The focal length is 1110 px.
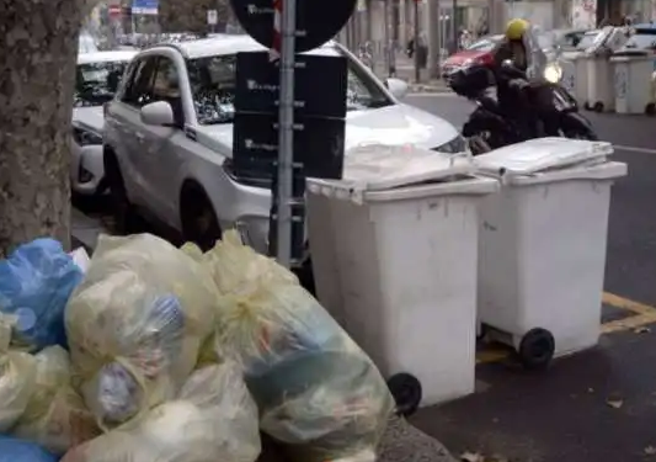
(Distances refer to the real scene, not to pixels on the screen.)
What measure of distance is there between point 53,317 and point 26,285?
161 mm

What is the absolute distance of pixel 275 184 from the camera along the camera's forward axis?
5.43m

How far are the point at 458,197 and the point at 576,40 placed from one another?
24099 millimetres

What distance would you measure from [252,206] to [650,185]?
612 cm

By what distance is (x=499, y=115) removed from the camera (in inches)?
412

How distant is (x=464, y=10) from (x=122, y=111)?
4083cm

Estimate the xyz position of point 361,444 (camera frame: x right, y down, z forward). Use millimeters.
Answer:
(130, 834, 4329)

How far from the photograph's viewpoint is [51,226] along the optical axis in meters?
5.12

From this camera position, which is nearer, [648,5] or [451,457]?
[451,457]

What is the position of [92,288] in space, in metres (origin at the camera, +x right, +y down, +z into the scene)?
(-0.85, 0.21, 3.98)

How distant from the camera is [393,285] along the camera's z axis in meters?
5.00

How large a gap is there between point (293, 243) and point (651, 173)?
7.99 meters

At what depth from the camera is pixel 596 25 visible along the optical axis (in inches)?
1515

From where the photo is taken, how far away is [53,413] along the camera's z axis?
3.98 m

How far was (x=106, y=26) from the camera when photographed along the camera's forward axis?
2711 inches

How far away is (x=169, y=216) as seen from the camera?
336 inches

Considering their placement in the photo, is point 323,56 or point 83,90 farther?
point 83,90

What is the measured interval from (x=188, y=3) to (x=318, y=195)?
2792 inches

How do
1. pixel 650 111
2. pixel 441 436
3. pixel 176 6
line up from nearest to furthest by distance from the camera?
pixel 441 436 < pixel 650 111 < pixel 176 6

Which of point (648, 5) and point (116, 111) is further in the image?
point (648, 5)

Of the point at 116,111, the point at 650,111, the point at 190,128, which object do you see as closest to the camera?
the point at 190,128

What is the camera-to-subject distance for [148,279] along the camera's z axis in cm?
406

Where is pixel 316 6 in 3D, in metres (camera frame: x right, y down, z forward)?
(-0.05, -1.06, 5.23)
